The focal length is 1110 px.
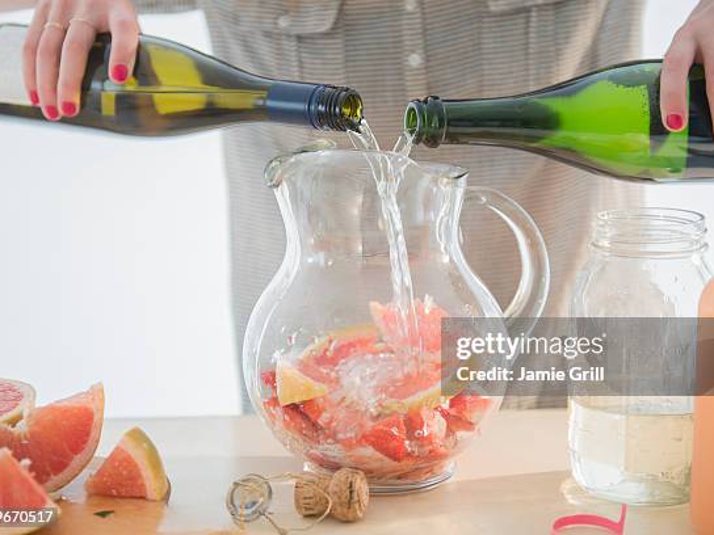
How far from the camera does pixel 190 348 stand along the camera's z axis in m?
2.45

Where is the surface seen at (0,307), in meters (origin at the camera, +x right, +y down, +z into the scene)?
(-0.80, 0.09, 2.49)

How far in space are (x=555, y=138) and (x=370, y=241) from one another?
0.92 feet

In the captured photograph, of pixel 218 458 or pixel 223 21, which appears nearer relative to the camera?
pixel 218 458

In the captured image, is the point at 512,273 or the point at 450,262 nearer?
the point at 450,262

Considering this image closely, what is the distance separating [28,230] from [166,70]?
55.7 inches

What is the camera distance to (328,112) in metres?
0.99

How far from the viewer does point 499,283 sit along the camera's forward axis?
1448 millimetres

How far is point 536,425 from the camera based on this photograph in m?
1.15

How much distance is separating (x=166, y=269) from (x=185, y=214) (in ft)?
0.44

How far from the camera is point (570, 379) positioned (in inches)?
39.2

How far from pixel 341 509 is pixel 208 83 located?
474 millimetres

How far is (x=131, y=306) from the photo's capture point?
2.46 meters

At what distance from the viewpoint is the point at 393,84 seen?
1.42 metres

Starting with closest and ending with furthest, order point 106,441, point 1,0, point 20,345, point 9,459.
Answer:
point 9,459, point 106,441, point 1,0, point 20,345

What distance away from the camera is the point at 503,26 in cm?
141

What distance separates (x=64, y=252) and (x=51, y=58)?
140cm

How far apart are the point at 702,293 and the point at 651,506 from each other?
20cm

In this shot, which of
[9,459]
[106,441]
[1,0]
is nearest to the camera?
[9,459]

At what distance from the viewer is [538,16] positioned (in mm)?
1415

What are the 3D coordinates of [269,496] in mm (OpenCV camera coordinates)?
(-74, 195, 947)

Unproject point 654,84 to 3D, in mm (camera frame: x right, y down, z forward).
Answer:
(282, -174, 1052)
